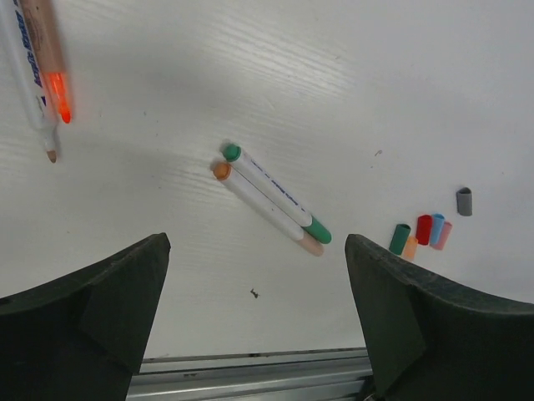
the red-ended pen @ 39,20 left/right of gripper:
left
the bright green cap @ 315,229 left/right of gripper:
right
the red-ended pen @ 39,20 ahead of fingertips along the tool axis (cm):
8.3
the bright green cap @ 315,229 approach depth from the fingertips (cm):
7.2
